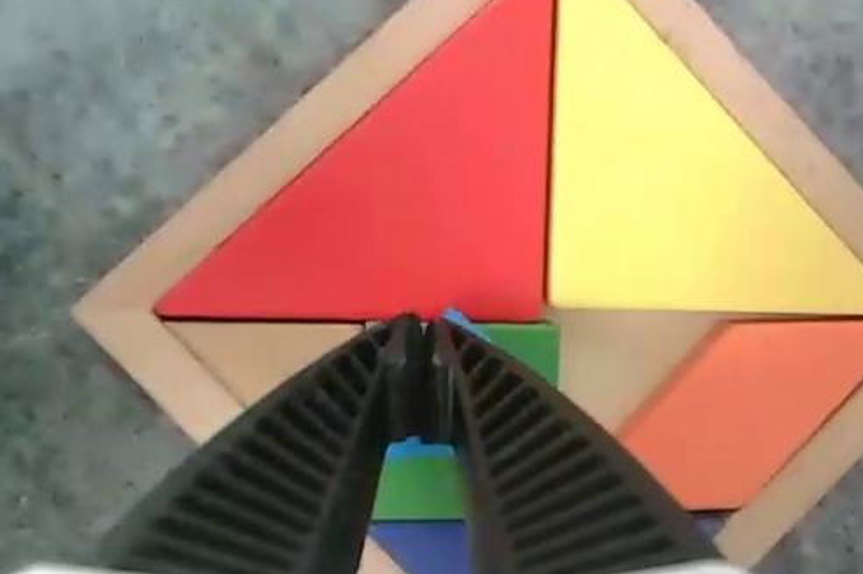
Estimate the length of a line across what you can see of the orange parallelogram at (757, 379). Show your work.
Real span ~ 2.8 cm
Edges: (710, 334), (814, 433)
Apparent span = sqrt((814 - 710)**2 + (433 - 334)**2) = 144 px
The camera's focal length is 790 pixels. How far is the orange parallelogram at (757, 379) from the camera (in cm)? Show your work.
Distance = focal length * real span / apparent span = 790 * 2.8 / 144 = 15.4 cm
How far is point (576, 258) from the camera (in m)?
0.149
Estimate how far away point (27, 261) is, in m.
0.150
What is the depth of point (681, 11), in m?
0.151
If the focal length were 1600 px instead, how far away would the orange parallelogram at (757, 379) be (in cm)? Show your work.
Distance = focal length * real span / apparent span = 1600 * 2.8 / 144 = 31.1 cm
